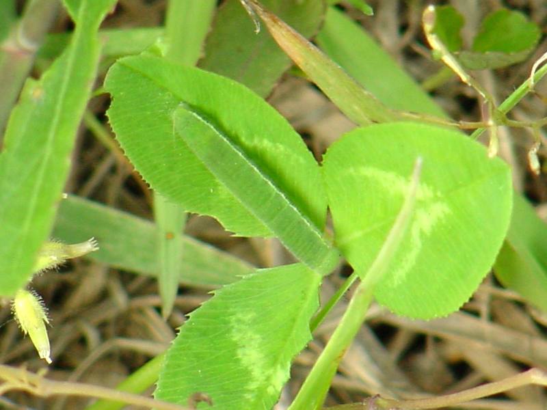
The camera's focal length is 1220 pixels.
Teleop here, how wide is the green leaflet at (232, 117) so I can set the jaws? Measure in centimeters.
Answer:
roughly 1.2 centimeters
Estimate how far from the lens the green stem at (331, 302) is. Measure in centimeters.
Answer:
Depth: 11.4 centimeters.
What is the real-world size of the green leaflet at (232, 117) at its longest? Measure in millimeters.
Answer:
23 millimeters end to end.
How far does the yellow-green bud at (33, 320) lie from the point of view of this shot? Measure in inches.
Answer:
Around 4.5 inches.
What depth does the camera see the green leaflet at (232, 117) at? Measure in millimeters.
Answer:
The green leaflet at (232, 117) sits about 111 millimeters away.
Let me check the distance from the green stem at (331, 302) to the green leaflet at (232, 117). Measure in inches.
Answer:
I get 0.8 inches.
